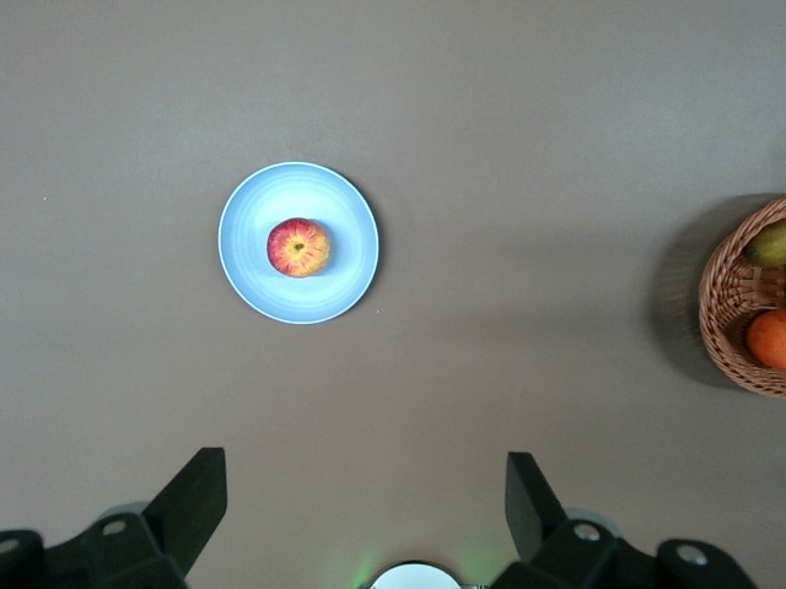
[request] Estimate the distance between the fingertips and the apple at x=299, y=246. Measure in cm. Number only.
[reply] 40.7
